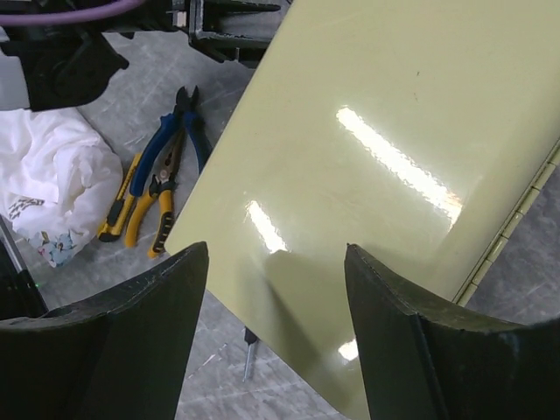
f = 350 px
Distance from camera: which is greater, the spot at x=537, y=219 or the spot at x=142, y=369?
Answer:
spot at x=537, y=219
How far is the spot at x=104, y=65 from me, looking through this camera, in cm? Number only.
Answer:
28.4
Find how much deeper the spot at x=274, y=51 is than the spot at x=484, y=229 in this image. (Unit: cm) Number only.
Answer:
5.0
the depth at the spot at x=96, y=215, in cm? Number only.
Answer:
44.3
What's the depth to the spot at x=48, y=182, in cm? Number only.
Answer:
47.0
